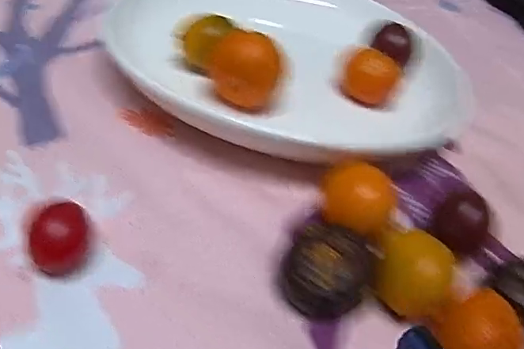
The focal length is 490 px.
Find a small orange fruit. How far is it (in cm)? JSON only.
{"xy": [244, 68], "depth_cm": 25.8}
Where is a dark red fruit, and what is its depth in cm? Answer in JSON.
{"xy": [60, 236], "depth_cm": 19.2}
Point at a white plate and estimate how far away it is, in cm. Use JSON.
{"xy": [315, 21], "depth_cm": 38.4}
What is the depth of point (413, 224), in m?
0.244
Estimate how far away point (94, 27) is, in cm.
35.1
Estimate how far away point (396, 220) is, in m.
0.245
